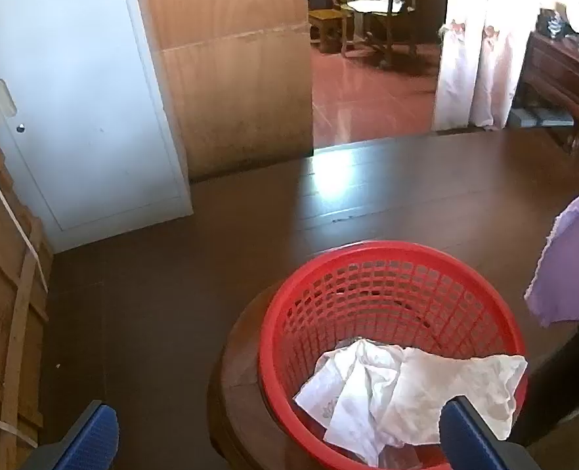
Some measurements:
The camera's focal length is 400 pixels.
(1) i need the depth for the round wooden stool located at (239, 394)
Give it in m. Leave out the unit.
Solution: 0.430
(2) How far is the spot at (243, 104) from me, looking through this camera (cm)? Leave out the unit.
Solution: 144.4
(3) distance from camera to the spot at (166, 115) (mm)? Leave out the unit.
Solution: 1039
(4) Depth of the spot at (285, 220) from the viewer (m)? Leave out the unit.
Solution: 1.239
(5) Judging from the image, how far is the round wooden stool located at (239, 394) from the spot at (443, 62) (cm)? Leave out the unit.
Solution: 165.3
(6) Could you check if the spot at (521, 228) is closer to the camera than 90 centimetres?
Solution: Nope
